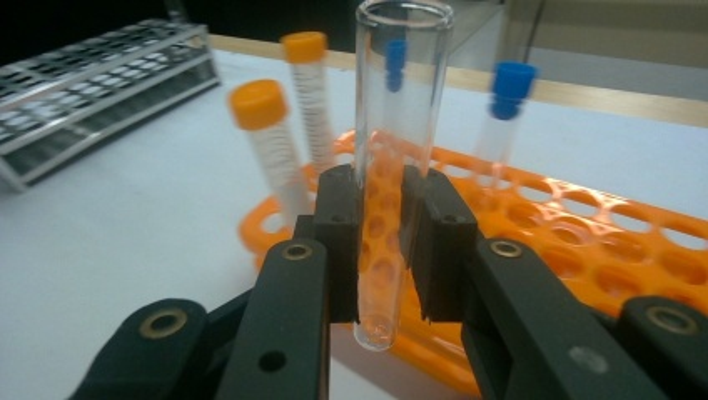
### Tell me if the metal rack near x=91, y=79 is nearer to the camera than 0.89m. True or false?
True

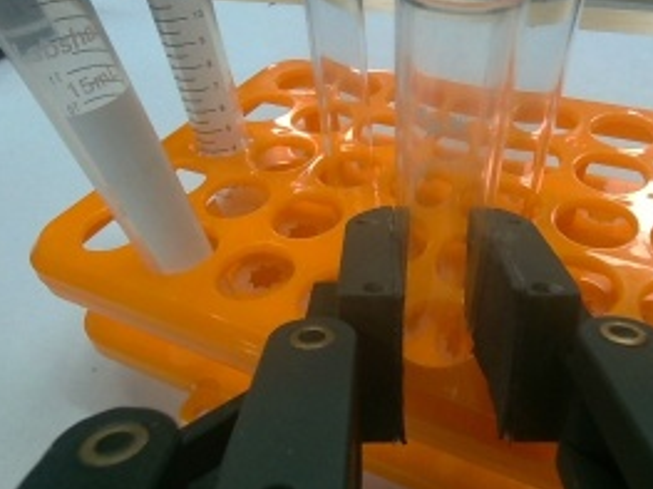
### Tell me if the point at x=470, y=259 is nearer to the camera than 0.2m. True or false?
True

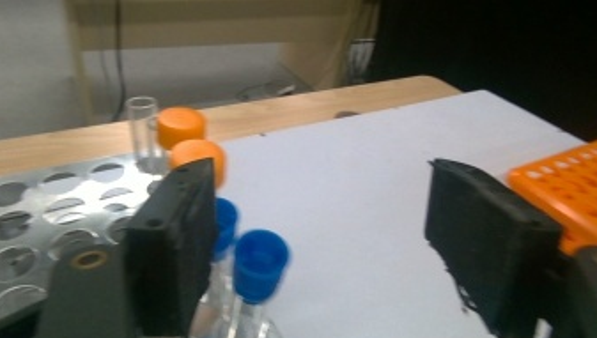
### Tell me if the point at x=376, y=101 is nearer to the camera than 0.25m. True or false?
False

